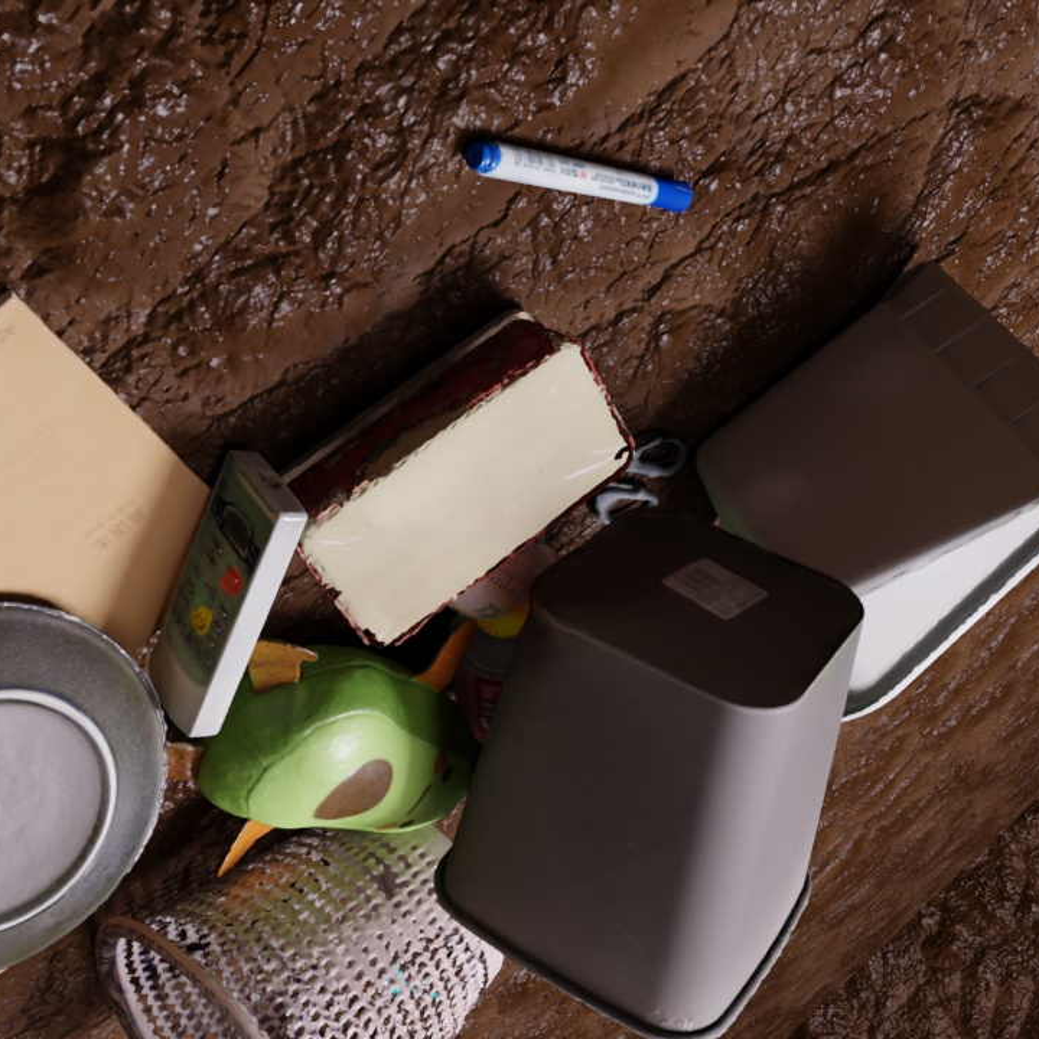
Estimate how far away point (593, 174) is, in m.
0.621
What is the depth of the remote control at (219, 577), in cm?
62.5
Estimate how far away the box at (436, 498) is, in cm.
64.8
